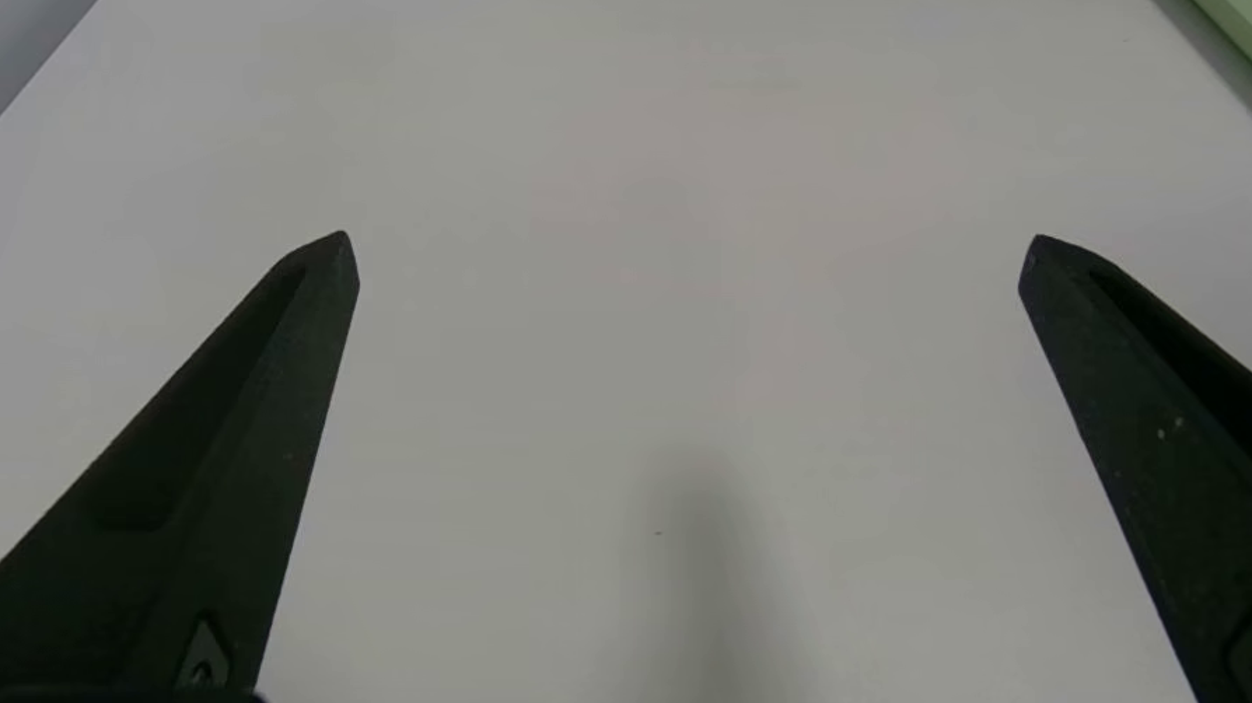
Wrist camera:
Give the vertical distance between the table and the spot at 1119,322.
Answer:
About 9.9 centimetres.
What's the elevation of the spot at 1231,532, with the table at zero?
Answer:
About 9.9 centimetres.
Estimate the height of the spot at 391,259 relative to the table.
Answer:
About 0.0 centimetres.
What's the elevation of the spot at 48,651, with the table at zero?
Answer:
About 11.3 centimetres.
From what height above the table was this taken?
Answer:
About 17.4 centimetres.
